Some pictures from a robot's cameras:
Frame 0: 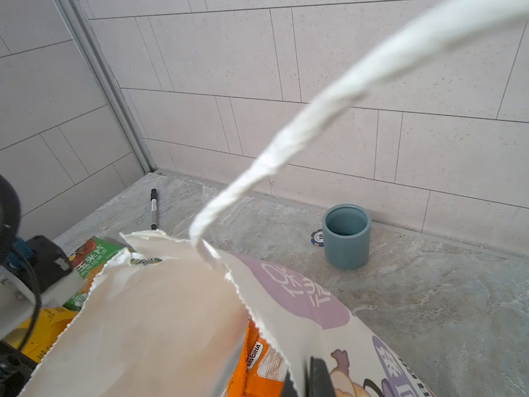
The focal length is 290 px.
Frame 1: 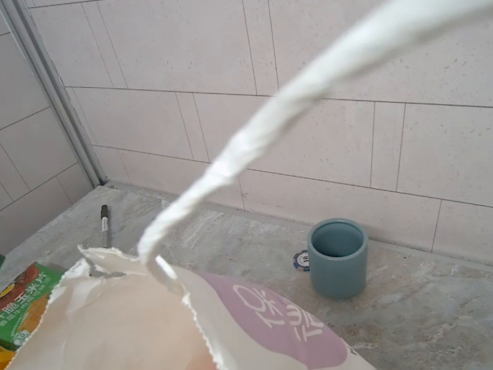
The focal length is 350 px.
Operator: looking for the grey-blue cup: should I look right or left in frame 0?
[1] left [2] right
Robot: 2
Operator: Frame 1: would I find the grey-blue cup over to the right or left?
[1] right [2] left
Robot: 1
